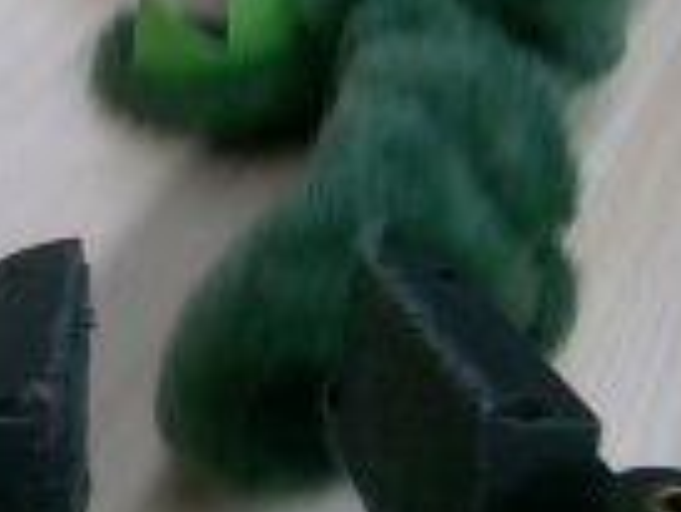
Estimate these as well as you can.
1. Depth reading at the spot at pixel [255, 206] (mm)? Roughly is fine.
around 172 mm
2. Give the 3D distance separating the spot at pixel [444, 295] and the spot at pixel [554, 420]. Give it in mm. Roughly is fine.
around 19 mm
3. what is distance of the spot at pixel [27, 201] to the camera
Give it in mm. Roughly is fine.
around 159 mm
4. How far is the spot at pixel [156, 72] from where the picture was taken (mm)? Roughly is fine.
around 162 mm
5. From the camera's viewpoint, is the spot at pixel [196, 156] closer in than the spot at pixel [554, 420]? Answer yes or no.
no
